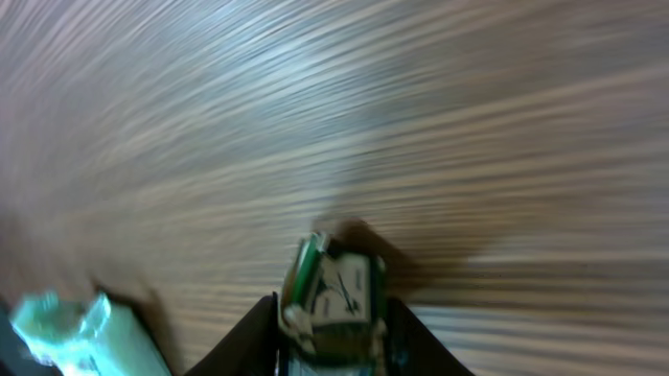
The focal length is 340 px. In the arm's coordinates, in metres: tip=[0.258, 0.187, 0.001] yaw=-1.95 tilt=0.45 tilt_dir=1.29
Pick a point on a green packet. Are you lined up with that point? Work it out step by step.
Green packet: at (332, 296)
Going straight down, the gripper lands at: (330, 311)
Offset right in the picture ≈ 0.005 m
Offset up in the picture ≈ 0.015 m
Picture right, in the arm's axes = (cos(yaw), sin(yaw)) = (cos(-1.95), sin(-1.95)) = (-0.370, -0.929)
Picture up, in the arm's axes = (-sin(yaw), cos(yaw)) = (0.929, -0.370)
Move = offset right × picture right + offset up × picture up = 0.005 × (-0.370, -0.929) + 0.015 × (0.929, -0.370) = (0.012, -0.010) m
Target = tip + move = (0.258, 0.187) + (0.012, -0.010) = (0.270, 0.177) m
Length of the move = √(0.012² + (-0.010)²) = 0.016 m
Lined up (within 0.02 m)? 0.016 < 0.02, so yes
